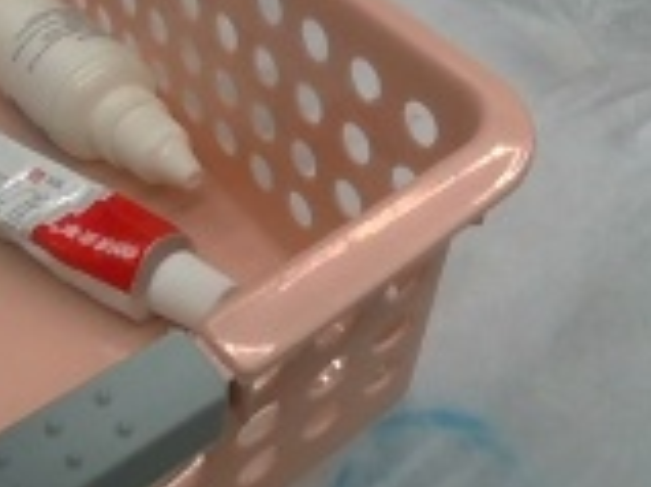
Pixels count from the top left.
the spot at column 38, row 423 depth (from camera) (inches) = 3.9
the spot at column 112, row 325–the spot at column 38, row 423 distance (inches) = 4.2
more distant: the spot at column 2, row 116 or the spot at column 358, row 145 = spot at column 2, row 116
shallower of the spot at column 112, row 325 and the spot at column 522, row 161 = spot at column 522, row 161
